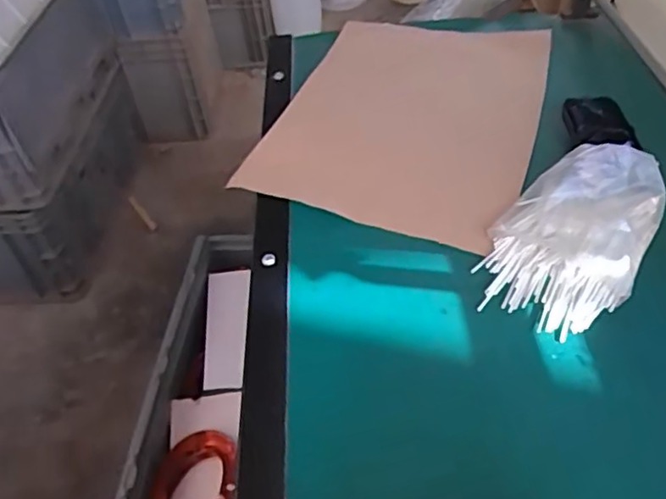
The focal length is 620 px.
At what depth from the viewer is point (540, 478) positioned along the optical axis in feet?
1.187

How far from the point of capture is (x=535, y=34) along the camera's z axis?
69.6 centimetres

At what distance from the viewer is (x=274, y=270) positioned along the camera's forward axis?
1.594 feet

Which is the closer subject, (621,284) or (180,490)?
(621,284)

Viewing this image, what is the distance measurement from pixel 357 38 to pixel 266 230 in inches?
13.71

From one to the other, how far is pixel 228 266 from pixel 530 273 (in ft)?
2.795

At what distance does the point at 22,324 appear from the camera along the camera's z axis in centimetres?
152.3

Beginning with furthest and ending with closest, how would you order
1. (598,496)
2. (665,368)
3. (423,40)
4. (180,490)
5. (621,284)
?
(180,490) → (423,40) → (621,284) → (665,368) → (598,496)

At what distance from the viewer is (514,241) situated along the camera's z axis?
18.58 inches

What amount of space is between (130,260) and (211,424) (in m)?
0.775

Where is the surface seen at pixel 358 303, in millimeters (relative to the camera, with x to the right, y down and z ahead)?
(21, 40, 457)

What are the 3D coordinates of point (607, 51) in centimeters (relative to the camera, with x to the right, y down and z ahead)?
(33.2, -23.9, 70.6)

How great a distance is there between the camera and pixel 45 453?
1345 mm

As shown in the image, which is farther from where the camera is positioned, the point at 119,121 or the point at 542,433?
the point at 119,121

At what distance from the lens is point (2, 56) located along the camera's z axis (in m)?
1.197

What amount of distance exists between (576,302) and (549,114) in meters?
0.245

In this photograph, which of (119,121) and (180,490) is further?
(119,121)

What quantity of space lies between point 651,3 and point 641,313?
44.4 centimetres

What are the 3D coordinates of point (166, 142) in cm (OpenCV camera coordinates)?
(-52.9, -34.8, 203.4)

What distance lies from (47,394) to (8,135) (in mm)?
568

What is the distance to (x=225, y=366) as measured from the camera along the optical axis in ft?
3.561

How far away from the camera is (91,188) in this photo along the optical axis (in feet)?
5.470

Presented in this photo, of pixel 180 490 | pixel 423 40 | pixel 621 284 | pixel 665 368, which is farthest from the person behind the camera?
pixel 180 490
